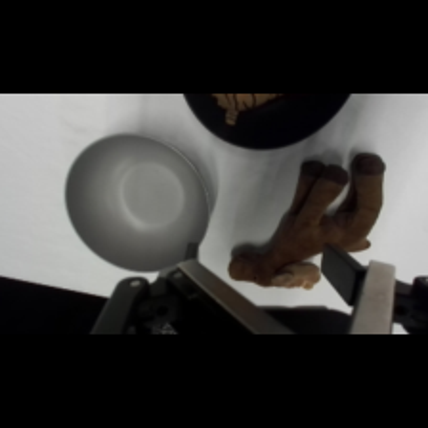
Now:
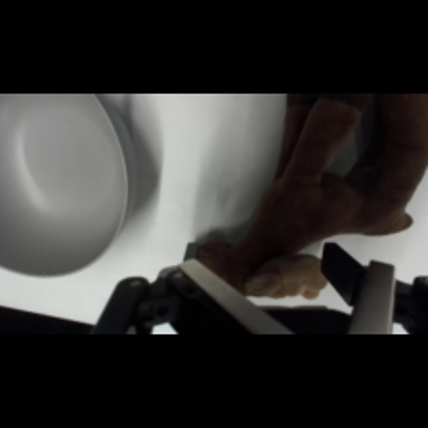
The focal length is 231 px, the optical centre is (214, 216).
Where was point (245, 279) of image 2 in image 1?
[271, 276]
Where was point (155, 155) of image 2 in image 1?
[213, 196]
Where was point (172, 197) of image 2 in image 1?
[221, 222]
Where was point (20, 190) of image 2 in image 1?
[119, 213]
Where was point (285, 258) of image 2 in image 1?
[296, 265]
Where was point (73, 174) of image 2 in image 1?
[156, 204]
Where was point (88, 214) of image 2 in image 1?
[163, 231]
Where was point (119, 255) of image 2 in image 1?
hidden
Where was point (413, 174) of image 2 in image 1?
[368, 222]
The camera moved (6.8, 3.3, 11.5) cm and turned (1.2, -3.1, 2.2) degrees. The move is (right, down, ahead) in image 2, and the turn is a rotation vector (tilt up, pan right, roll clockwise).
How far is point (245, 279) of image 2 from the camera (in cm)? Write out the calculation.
Match in image 1: (271, 276)
Lens distortion: small
With the camera's turn undone = (271, 276) rotated by (-1.2, 3.1, -2.2) degrees = (287, 280)
Parallax in x = 287 - 245 = 42 px
Pixels from centre = 287 - 214 = 73 px
Depth = (focal length × move right - pixels from centre × move ahead) / parallax = (231 × 6.8 - 73 × 11.5) / 42 = (1570.8 - 839.5) / 42 = 731.3 / 42 = 17.4 cm
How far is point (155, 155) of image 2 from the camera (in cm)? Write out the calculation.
Match in image 1: (213, 196)
Lens distortion: small
With the camera's turn undone = (213, 196) rotated by (-1.2, 3.1, -2.2) degrees = (225, 201)
Parallax in x = 225 - 155 = 70 px
Pixels from centre = 225 - 214 = 11 px
Depth = (focal length × move right - pixels from centre × move ahead) / parallax = (231 × 6.8 - 11 × 11.5) / 70 = (1570.8 - 126.5) / 70 = 1444.3 / 70 = 20.6 cm
